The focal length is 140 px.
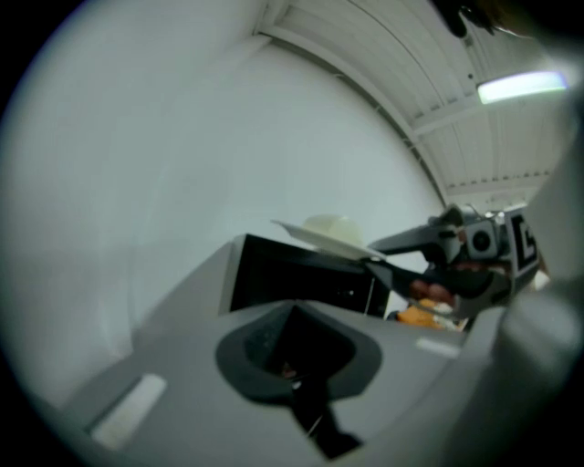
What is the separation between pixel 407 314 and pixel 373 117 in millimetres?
1989

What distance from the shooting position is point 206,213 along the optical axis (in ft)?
1.610

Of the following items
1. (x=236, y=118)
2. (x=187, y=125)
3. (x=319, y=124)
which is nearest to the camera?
(x=187, y=125)

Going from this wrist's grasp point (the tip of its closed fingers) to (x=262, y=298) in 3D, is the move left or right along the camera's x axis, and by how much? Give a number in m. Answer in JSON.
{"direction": "left", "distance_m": 0.132}

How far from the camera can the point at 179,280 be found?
17.14 inches

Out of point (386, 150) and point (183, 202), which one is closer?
point (183, 202)

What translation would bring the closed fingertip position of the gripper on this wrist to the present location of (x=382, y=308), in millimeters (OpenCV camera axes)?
(245, 159, 210)

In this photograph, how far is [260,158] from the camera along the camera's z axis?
1.913ft

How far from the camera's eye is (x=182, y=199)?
443mm

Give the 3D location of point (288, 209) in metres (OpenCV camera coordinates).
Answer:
(-0.020, -0.115, 0.634)

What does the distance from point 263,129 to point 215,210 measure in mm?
466

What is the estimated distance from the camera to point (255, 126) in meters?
0.570

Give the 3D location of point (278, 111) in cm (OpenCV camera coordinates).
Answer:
(-8.0, -69.1, 62.4)

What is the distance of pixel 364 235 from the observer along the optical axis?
84.8 centimetres

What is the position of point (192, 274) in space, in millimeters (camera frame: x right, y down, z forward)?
(-394, 159, 461)

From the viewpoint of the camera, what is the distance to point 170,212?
0.425 meters

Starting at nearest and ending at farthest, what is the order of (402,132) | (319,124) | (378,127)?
(319,124)
(378,127)
(402,132)

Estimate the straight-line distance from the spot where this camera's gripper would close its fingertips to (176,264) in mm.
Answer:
568

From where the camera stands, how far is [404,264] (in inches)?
44.14

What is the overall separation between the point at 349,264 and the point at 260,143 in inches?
25.35

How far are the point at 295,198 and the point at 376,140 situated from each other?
1082mm

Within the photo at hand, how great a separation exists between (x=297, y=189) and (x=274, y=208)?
0.156 m

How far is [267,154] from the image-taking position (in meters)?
0.597

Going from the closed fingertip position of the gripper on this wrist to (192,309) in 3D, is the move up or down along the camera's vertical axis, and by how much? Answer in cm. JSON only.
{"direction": "down", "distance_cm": 25.8}

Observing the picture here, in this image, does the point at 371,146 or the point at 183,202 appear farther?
the point at 371,146

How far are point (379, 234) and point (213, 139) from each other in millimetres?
1164

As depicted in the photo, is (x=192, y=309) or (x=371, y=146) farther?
(x=371, y=146)
